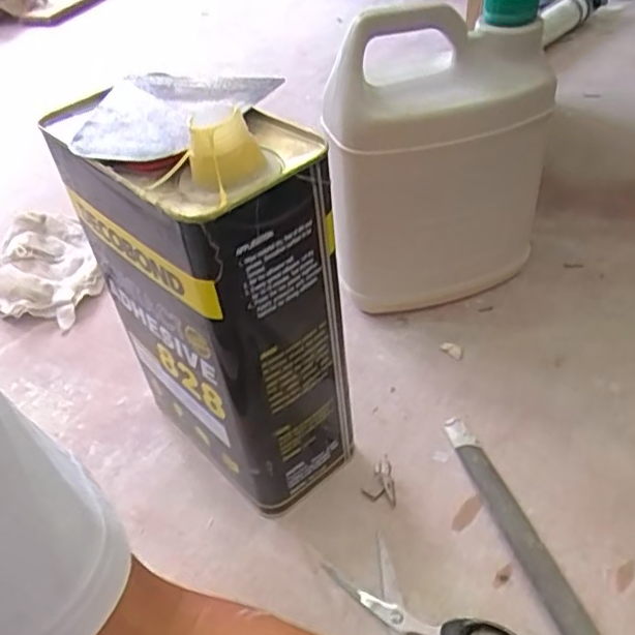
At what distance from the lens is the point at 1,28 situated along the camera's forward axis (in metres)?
1.462

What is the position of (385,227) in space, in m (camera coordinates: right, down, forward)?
(0.056, -0.075, 0.527)

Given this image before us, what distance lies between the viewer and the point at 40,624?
0.757 feet

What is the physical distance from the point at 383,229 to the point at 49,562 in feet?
1.213

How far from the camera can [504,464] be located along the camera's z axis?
452mm

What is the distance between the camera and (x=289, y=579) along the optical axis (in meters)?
0.404

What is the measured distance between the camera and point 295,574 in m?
0.405

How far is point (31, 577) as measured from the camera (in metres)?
0.228

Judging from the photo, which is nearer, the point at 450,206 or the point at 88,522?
the point at 88,522

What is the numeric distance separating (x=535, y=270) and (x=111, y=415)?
41.4 centimetres

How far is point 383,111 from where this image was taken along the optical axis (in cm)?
47.2

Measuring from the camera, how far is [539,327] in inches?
21.86

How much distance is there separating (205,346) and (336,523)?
170 millimetres

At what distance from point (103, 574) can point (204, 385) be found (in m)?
0.143

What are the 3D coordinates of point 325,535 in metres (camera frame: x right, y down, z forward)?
(0.005, 0.146, 0.427)

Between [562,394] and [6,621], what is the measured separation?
407 millimetres

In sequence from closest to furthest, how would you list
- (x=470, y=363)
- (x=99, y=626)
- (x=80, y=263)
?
(x=99, y=626) < (x=470, y=363) < (x=80, y=263)

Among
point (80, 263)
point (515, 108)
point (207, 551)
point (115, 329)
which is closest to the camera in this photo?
point (207, 551)

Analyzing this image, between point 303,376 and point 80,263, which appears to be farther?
point 80,263

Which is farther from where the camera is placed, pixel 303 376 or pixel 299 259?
pixel 303 376

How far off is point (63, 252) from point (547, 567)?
1.835 feet

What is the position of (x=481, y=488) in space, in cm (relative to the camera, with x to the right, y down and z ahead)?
(11.3, 11.8, 43.9)

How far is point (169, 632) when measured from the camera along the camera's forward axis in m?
0.273
